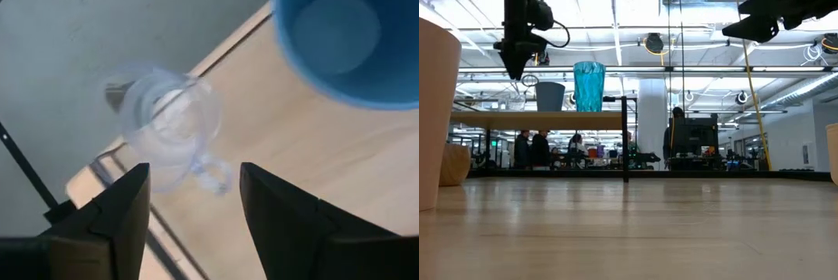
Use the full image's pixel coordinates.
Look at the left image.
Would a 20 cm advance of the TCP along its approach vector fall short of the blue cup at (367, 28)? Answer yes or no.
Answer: no
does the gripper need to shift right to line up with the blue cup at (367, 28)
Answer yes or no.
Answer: yes
